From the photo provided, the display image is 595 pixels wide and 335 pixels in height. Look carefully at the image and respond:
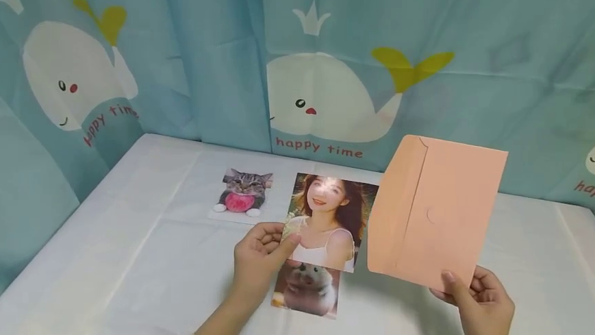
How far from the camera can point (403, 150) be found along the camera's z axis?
1.407 feet

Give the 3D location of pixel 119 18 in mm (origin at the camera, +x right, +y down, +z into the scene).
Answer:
(-291, -271, 522)

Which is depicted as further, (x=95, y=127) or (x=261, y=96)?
(x=95, y=127)

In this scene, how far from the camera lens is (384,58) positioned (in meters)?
0.466

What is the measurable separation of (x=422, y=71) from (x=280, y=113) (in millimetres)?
257

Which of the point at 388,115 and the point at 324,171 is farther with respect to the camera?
the point at 324,171

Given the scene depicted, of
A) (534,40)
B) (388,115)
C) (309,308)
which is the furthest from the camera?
(388,115)

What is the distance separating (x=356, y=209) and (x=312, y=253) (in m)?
0.085

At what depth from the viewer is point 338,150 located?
66.5cm

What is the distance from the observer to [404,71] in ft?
1.566

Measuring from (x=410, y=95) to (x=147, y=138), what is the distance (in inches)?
22.94

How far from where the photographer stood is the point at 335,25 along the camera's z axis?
0.438 metres

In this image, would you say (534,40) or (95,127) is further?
(95,127)

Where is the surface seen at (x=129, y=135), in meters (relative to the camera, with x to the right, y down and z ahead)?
(-0.388, -0.082, 0.754)

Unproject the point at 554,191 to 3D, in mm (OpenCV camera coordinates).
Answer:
(522, 55, 649)

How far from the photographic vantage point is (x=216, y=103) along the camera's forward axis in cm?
61.2

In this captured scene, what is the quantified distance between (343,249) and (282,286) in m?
0.166

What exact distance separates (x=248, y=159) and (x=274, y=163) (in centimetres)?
5.9

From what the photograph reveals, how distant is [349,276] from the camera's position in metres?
0.542

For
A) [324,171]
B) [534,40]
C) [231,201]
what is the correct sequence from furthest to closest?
[324,171], [231,201], [534,40]

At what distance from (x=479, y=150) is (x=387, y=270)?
216 mm

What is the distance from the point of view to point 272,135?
0.662 metres

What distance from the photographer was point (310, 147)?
0.680 meters
